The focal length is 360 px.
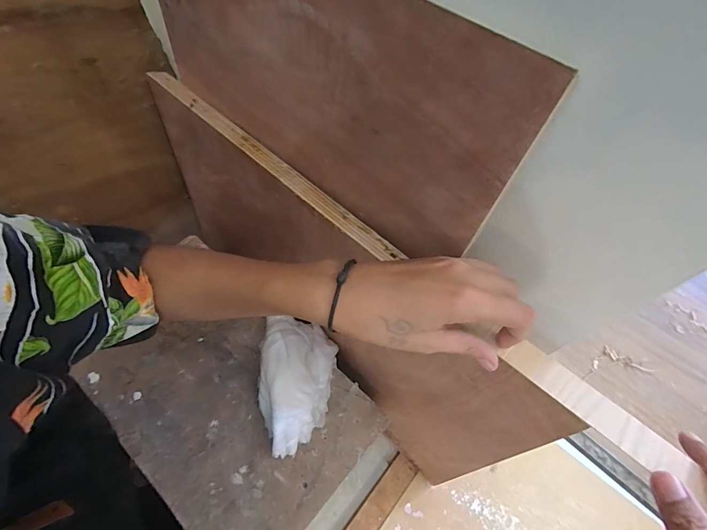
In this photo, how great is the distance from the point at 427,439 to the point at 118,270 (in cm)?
39.6

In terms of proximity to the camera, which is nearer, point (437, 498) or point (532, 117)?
point (532, 117)

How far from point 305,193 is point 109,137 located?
31.5 cm

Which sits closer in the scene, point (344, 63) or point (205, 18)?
point (344, 63)

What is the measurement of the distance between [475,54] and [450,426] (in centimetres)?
35.2

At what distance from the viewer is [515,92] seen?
0.185 metres

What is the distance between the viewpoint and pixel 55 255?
22.6 centimetres

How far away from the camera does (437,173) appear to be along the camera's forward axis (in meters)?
0.251

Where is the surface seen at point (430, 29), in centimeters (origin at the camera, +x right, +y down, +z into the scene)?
(4.1, -12.7, 19.5)

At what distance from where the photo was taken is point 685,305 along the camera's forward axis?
72.5cm

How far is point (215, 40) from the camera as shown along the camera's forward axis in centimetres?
33.2

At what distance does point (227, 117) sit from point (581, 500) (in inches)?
28.11

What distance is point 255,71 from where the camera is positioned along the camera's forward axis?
31.6 centimetres

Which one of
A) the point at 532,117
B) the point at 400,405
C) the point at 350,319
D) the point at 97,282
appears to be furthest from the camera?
the point at 400,405

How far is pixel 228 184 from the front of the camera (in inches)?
18.00

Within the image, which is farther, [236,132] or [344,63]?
[236,132]

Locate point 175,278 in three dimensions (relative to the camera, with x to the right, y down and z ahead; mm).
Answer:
(-142, 10, 290)

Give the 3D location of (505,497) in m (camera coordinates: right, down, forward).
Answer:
(0.225, 0.346, 0.539)

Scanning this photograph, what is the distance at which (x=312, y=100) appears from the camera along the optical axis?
289 mm

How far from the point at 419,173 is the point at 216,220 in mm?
383

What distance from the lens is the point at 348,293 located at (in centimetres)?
23.2

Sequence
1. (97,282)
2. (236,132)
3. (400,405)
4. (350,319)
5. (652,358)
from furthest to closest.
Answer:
(652,358) → (400,405) → (236,132) → (97,282) → (350,319)

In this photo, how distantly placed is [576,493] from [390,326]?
21.37 inches
